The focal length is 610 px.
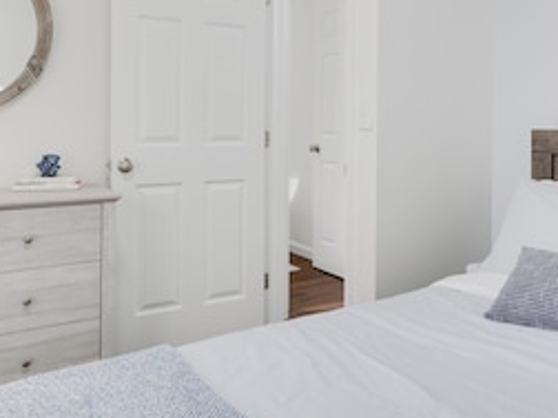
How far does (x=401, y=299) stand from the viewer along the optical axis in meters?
1.94

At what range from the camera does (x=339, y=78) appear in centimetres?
456

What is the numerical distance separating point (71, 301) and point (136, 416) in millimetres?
1498

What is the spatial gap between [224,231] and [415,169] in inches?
44.3

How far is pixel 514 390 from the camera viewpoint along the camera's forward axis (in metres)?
1.27

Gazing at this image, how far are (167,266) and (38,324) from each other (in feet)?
2.26

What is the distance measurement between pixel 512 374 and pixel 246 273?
2.09 meters

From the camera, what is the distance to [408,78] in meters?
2.50

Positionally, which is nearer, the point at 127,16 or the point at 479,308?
the point at 479,308

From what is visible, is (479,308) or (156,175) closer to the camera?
(479,308)

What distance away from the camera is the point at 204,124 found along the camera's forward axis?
3.14 meters

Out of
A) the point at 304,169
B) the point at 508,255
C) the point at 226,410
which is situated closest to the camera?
the point at 226,410

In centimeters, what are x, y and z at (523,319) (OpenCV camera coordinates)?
(67, 30, 162)

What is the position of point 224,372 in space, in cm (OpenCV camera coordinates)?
(-11, 36, 146)

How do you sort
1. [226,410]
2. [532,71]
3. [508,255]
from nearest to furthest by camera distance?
1. [226,410]
2. [508,255]
3. [532,71]

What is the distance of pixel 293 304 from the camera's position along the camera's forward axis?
13.0 feet

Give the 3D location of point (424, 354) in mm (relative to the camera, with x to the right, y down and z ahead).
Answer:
(361, 349, 1490)

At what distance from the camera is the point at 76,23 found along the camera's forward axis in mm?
2933

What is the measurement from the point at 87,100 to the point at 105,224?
2.27ft

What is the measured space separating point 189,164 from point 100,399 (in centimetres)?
192

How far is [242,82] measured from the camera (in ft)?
10.4

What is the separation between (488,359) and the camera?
4.71ft

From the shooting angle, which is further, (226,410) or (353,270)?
(353,270)
